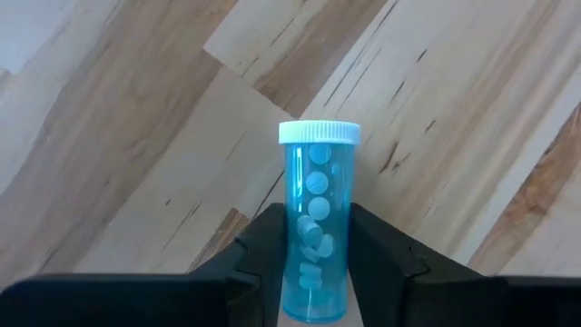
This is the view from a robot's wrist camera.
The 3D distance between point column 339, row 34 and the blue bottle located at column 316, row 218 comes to 71 millimetres.
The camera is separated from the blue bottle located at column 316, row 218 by 90 millimetres.
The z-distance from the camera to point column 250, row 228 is 81 millimetres.
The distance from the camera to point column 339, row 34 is 112 millimetres.
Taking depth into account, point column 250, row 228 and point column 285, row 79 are 59 millimetres apart.
